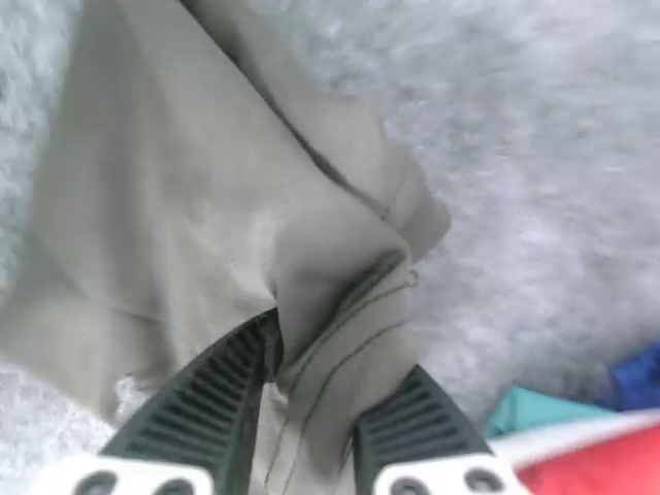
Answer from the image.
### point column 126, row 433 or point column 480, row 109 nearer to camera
point column 126, row 433

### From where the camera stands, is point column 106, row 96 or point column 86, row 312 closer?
point column 106, row 96

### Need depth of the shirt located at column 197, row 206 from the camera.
176 millimetres

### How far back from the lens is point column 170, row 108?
164 millimetres

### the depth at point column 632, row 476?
159 millimetres

